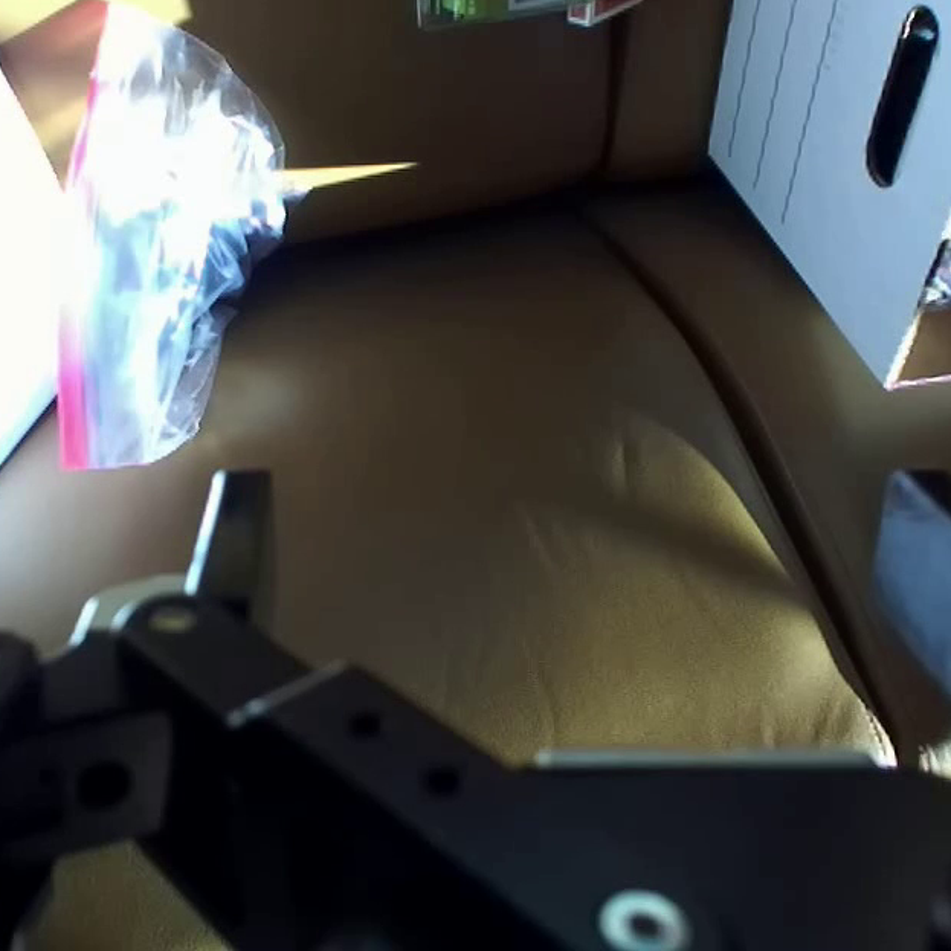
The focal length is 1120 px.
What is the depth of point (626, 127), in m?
0.836
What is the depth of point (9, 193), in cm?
64.8
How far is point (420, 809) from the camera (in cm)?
8.2
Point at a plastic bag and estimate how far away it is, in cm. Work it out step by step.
Location: (180, 154)
Edges: (165, 453), (183, 32)
Size in the image = √((183 − 165)² + (453 − 32)²) = 421 px
Actual size ≈ 24.8 cm
Depth = focal length × actual size ÷ size in the image = 1120 × 24.8 ÷ 421 = 66.0 cm
